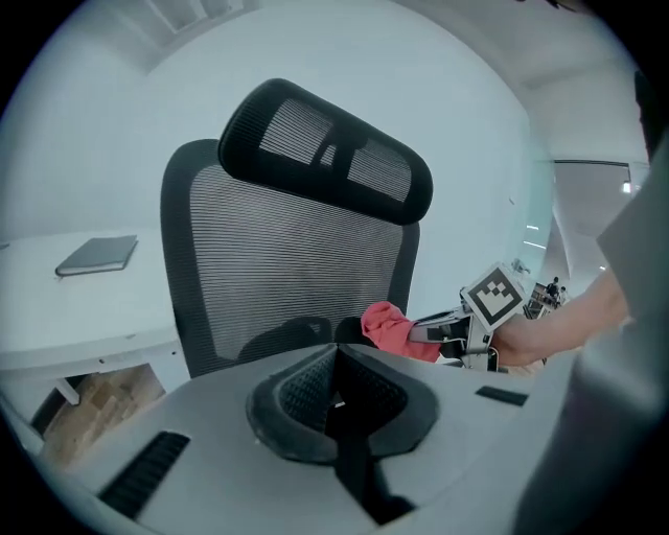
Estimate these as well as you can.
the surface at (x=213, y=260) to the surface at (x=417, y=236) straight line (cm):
45.6
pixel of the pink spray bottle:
no pink spray bottle in this image
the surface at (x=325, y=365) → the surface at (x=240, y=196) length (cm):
23.4
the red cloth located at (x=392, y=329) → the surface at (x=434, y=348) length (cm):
8.0
